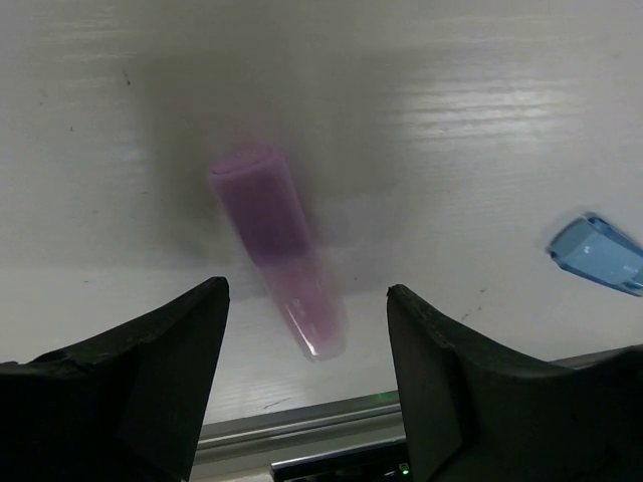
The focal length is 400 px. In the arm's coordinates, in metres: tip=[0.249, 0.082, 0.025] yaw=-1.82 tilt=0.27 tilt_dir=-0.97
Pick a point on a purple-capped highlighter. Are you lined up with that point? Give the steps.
Purple-capped highlighter: pixel (251, 181)
Going straight down, the gripper lands at: (304, 282)
Offset right in the image ≈ -0.015 m
Offset up in the image ≈ 0.047 m
Image right, in the arm's axes = (cos(yaw), sin(yaw)) = (cos(-1.82), sin(-1.82)) = (-0.247, -0.969)
Image up, in the arm's axes = (-sin(yaw), cos(yaw)) = (0.969, -0.247)
Move = offset right × image right + offset up × image up = -0.015 × (-0.247, -0.969) + 0.047 × (0.969, -0.247) = (0.049, 0.003) m
Target = tip + move = (0.249, 0.082) + (0.049, 0.003) = (0.298, 0.085) m
Distance to move = √(0.049² + 0.003²) = 0.049 m
Lined up (within 0.02 m)? 0.049 ≥ 0.02, so no
